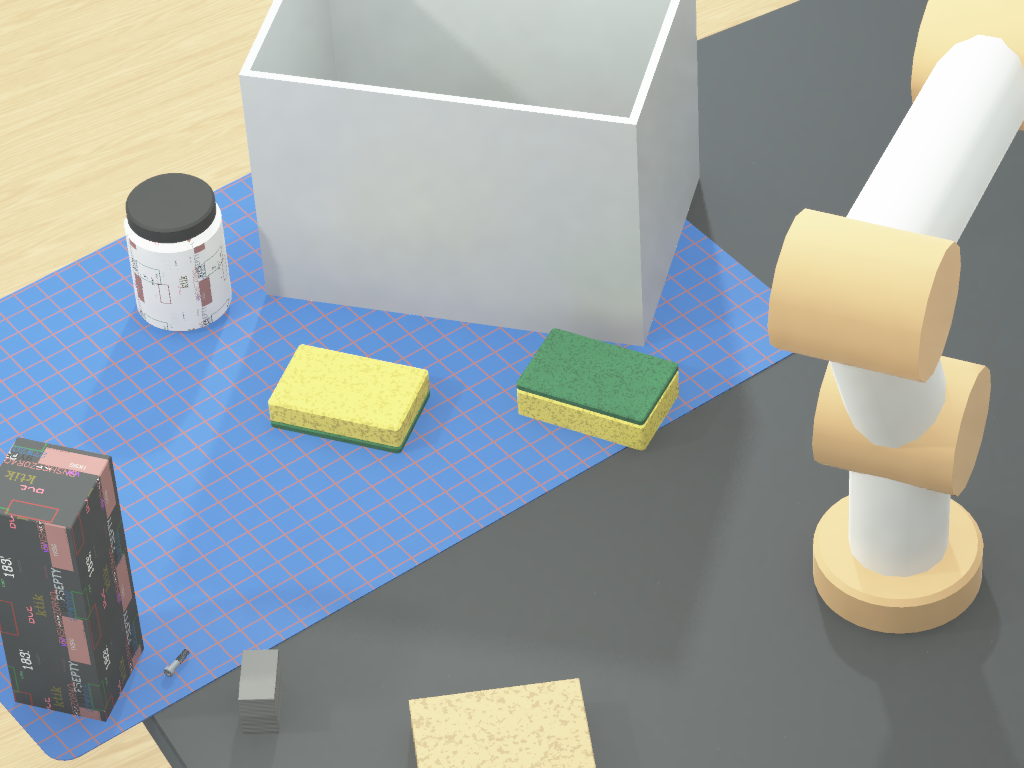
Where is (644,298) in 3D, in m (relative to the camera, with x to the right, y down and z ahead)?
(0.100, -0.064, 2.919)

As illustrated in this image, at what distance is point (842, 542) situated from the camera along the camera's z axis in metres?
2.740

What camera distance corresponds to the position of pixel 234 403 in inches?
114.99

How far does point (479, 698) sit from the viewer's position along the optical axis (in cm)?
266.1

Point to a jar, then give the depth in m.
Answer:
[177,252], 2.917 m

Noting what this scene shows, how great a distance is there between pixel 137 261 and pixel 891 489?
0.636 metres

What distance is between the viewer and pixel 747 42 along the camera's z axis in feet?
10.506

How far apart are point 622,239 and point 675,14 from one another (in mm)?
173

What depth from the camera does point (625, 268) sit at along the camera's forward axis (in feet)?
9.489

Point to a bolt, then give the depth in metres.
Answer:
(176,663), 2.725 metres

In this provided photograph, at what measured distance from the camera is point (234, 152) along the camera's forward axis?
13.777ft

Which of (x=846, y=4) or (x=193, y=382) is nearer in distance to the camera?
(x=193, y=382)

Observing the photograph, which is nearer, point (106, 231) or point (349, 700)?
point (349, 700)

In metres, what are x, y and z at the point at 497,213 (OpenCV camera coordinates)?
(-0.011, -0.127, 2.886)

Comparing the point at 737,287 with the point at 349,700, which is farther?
the point at 737,287

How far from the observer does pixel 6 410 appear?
2.927m

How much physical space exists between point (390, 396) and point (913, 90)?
0.473 m

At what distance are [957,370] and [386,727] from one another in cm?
46.4

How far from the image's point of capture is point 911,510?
2.667 m
